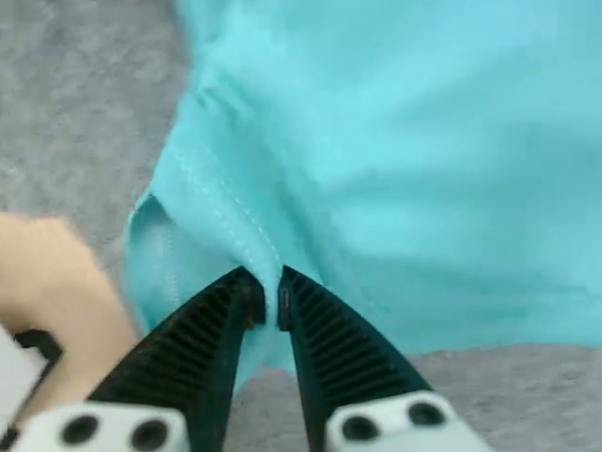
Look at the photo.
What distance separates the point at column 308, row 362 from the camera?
9 centimeters
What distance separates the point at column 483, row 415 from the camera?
22 centimeters
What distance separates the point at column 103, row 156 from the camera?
15 centimeters
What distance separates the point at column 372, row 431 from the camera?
7 centimeters
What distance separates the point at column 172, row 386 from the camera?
8 centimeters
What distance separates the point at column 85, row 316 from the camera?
19 centimeters
